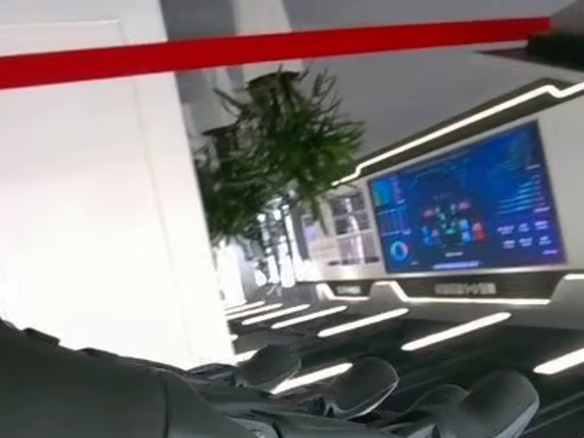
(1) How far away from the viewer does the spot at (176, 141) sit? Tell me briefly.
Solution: Roughly 2.58m.
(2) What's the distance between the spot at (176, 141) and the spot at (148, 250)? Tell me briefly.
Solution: Just about 0.47m.
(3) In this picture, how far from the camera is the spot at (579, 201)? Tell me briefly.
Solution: 6.09m from the camera.
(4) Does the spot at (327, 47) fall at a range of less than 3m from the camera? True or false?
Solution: true
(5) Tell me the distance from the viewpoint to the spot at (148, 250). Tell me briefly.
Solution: Depth: 2.48m.
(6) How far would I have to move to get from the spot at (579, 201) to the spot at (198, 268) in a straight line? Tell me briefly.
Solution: About 4.89m apart.
